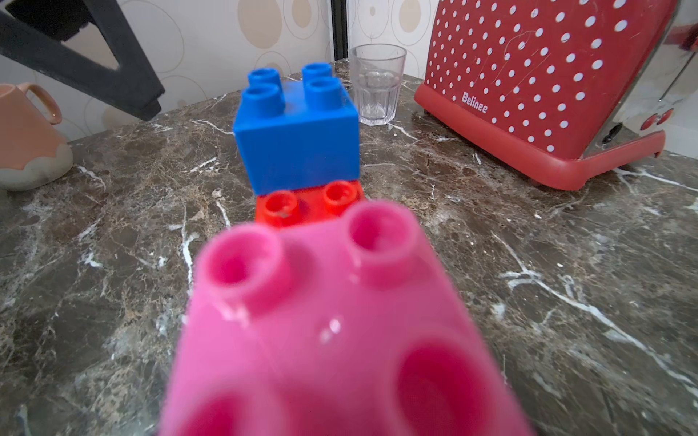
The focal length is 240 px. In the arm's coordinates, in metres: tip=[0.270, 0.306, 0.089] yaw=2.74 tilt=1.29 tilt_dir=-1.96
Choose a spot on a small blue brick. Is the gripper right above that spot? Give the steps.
Small blue brick: pixel (298, 139)
Spot straight below the gripper: (354, 409)
Offset right in the picture ≈ -0.010 m
Offset up in the picture ≈ 0.023 m
Picture right, in the arm's axes = (cos(yaw), sin(yaw)) = (cos(2.74), sin(2.74)) = (-0.920, 0.391)
Picture up, in the arm's axes = (-sin(yaw), cos(yaw)) = (-0.391, -0.920)
Move = offset right × picture right + offset up × picture up = -0.010 × (-0.920, 0.391) + 0.023 × (-0.391, -0.920) = (0.000, -0.025) m
Goal = tip + move = (0.270, 0.306) + (0.000, -0.025) = (0.270, 0.281) m
Length of the move = √(0.000² + (-0.025)²) = 0.025 m
Lined up (within 0.02 m)? 0.025 ≥ 0.02, so no
